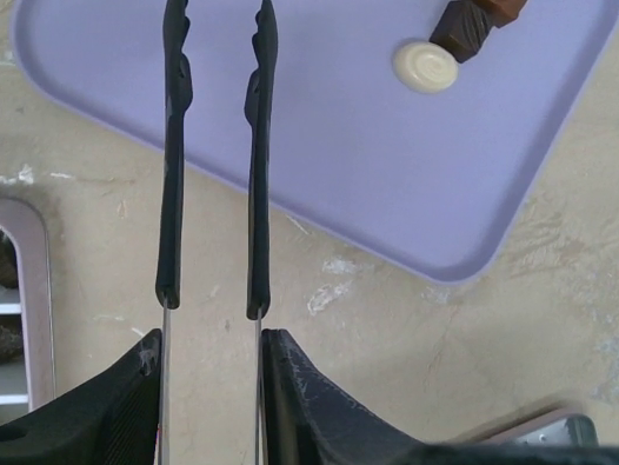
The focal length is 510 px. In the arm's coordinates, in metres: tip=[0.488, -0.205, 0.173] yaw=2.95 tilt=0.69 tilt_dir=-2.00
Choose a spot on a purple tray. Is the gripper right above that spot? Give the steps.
Purple tray: at (403, 166)
Spot straight below the gripper: (186, 256)
Gap right in the picture ≈ 0.132 m
Gap up in the picture ≈ 0.052 m
Picture right, in the arm's axes = (cos(yaw), sin(yaw)) = (cos(2.95), sin(2.95)) = (-0.982, 0.190)
Picture up, in the arm's axes = (-sin(yaw), cos(yaw)) = (-0.190, -0.982)
Move = gap right × picture right + gap up × picture up = 0.132 × (-0.982, 0.190) + 0.052 × (-0.190, -0.982) = (-0.140, -0.026) m
Target = tip + move = (0.488, -0.205) + (-0.140, -0.026) = (0.348, -0.231) m
Distance to move = √((-0.140)² + (-0.026)²) = 0.142 m
Lined up (within 0.02 m)? 0.142 ≥ 0.02, so no
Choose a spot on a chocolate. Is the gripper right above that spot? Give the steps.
Chocolate: at (461, 31)
Spot straight below the gripper: (186, 256)
Gap right in the picture ≈ 0.154 m
Gap up in the picture ≈ 0.128 m
Picture right, in the arm's axes = (cos(yaw), sin(yaw)) = (cos(2.95), sin(2.95)) = (-0.982, 0.190)
Picture up, in the arm's axes = (-sin(yaw), cos(yaw)) = (-0.190, -0.982)
Move = gap right × picture right + gap up × picture up = 0.154 × (-0.982, 0.190) + 0.128 × (-0.190, -0.982) = (-0.176, -0.096) m
Target = tip + move = (0.488, -0.205) + (-0.176, -0.096) = (0.312, -0.301) m
Distance to move = √((-0.176)² + (-0.096)²) = 0.200 m
Lined up (within 0.02 m)? 0.200 ≥ 0.02, so no
